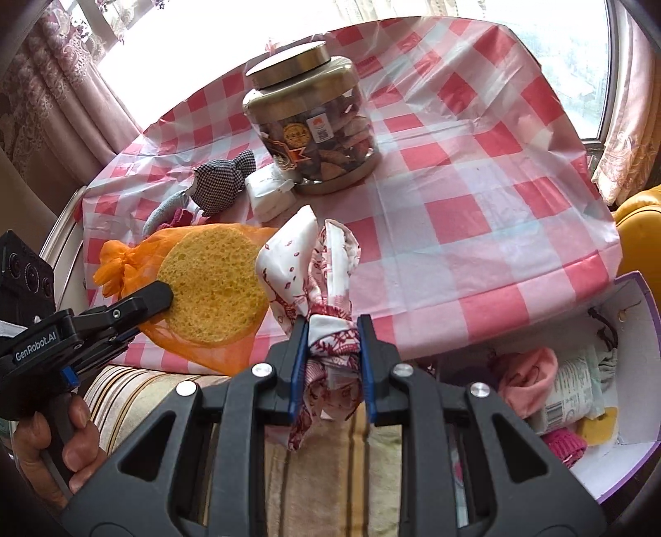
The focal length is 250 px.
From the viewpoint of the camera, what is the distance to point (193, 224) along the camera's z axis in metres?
0.38

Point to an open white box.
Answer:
(620, 314)

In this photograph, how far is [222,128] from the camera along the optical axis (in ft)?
1.77

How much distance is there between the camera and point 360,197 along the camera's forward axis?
0.945 ft

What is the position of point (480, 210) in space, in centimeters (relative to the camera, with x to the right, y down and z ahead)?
(14.9, -4.8, 22.6)

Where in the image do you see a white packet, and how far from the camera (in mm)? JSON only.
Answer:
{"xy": [269, 192], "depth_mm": 294}

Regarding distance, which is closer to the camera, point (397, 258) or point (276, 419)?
point (276, 419)

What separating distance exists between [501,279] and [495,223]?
6.3 cm

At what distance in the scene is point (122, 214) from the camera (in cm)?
41.1

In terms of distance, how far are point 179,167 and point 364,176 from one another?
0.50m

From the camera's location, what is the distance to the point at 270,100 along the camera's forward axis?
8.43 inches

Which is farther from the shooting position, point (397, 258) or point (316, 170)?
point (316, 170)

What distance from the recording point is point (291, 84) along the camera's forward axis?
0.670 ft

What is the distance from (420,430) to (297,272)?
0.09m

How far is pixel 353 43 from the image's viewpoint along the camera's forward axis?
0.42 metres

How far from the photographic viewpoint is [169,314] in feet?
0.43

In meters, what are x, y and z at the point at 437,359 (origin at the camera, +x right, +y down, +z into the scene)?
(0.090, 0.089, 0.195)

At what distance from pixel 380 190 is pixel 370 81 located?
1.094 ft

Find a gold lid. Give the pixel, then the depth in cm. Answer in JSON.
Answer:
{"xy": [295, 68], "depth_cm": 19.8}

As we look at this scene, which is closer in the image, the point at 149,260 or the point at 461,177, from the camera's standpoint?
the point at 149,260

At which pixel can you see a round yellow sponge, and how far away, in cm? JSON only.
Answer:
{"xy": [213, 285], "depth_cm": 14.8}
